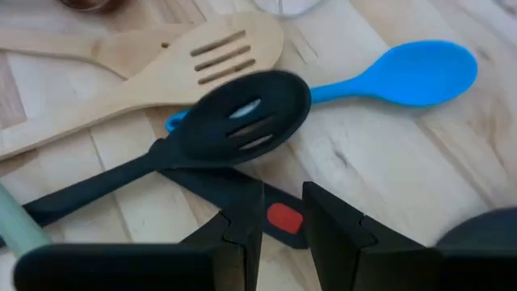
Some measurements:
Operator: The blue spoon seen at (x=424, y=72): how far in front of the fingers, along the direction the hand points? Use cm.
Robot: 7.4
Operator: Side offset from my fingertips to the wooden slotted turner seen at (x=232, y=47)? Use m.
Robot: left: 0.030
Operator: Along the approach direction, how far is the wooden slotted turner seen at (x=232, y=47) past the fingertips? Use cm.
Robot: 10.0
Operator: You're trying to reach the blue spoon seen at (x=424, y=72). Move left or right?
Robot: right
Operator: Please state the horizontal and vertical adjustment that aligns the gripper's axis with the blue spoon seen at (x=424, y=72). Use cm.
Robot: right: 9.3; up: 4.2
